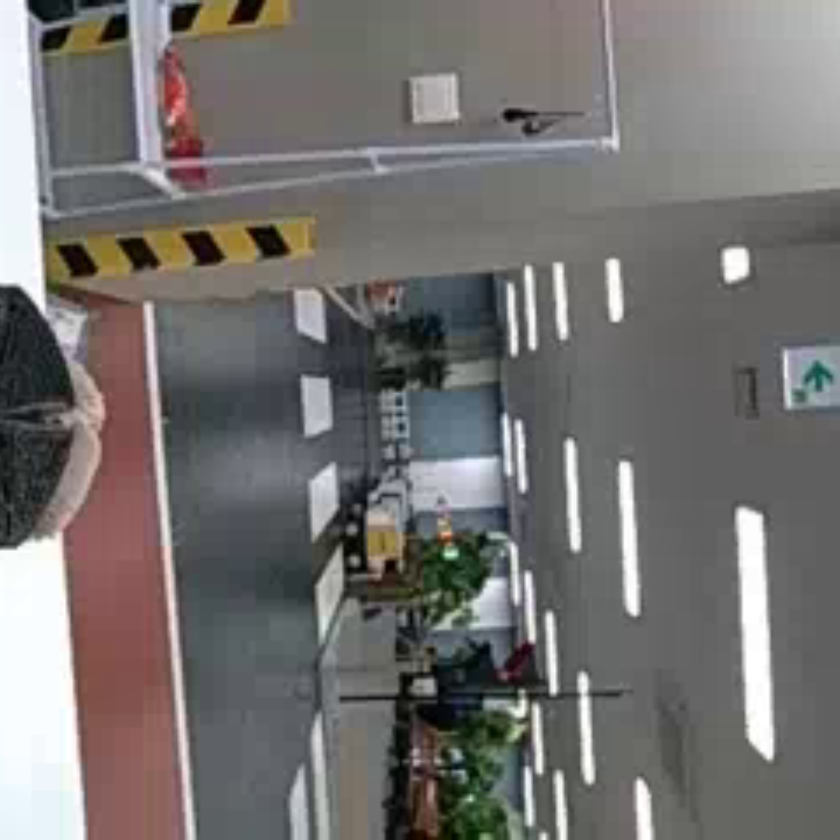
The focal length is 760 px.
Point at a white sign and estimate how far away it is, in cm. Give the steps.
Pixel: (817, 365)
Opposite edges: (817, 348), (821, 408)
Apparent size = √((821 − 817)² + (408 − 348)²) = 60 px
Actual size ≈ 21.8 cm
Depth = focal length × actual size ÷ apparent size = 760 × 21.8 ÷ 60 = 276.1 cm
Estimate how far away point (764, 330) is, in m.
3.543
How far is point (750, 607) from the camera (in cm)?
379.5
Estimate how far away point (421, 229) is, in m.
2.026
